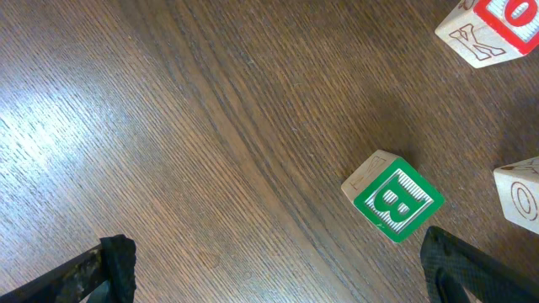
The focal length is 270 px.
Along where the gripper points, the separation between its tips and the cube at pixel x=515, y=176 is 4 centimeters.
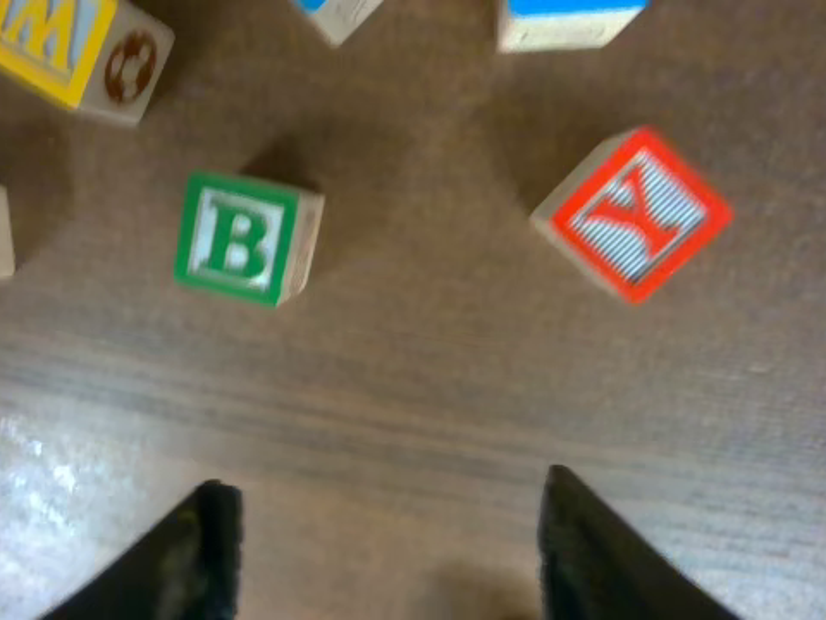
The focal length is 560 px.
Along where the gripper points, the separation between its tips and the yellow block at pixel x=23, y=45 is 9 centimeters.
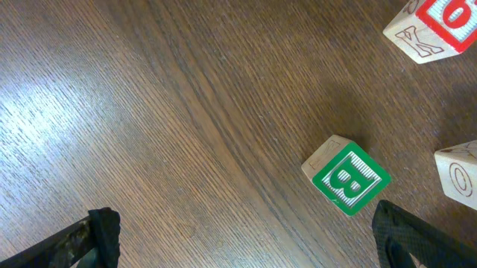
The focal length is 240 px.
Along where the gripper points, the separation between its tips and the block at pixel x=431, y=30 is 6 centimeters.
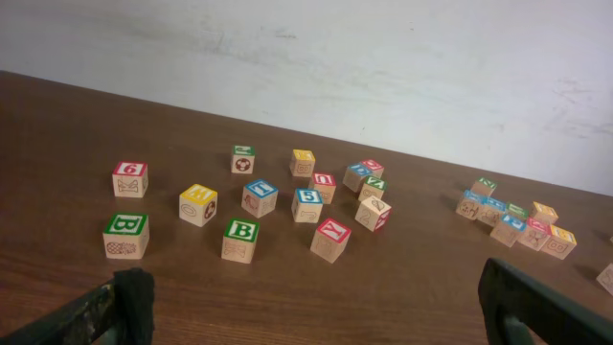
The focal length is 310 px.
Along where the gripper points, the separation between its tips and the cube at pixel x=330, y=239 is 19 centimeters.
